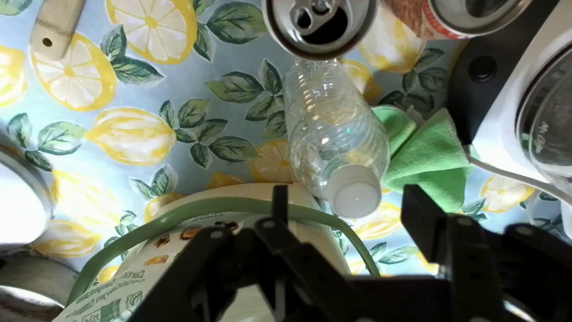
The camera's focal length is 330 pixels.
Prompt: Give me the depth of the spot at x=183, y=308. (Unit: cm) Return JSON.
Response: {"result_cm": 8}

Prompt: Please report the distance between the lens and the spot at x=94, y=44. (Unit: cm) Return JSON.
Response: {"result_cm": 30}

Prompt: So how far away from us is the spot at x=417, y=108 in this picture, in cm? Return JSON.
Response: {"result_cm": 35}

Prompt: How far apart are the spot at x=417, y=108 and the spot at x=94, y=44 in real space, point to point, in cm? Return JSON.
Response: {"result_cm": 32}

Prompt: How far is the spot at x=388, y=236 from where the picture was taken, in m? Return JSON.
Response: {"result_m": 0.45}

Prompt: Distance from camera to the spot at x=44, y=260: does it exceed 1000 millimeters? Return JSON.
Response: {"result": false}

